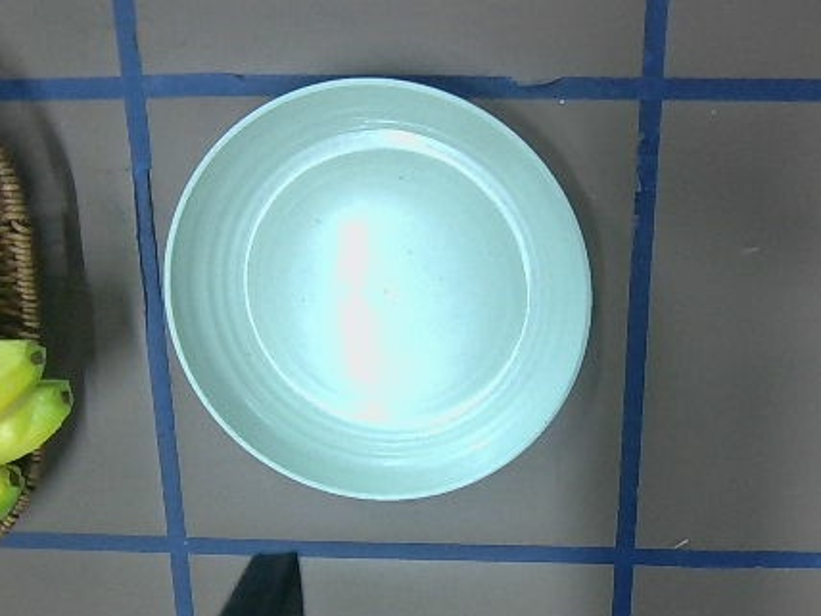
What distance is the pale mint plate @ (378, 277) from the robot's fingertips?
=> Around 28.7 centimetres.
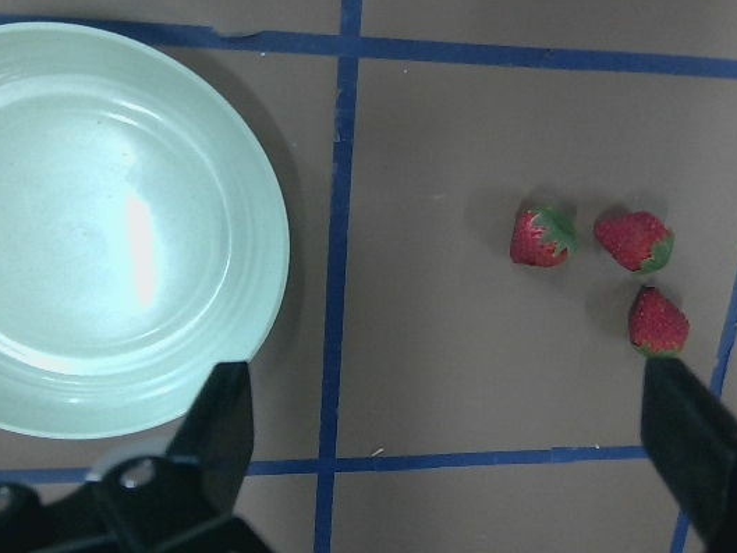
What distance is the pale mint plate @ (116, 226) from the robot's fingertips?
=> Around 21.6 centimetres.
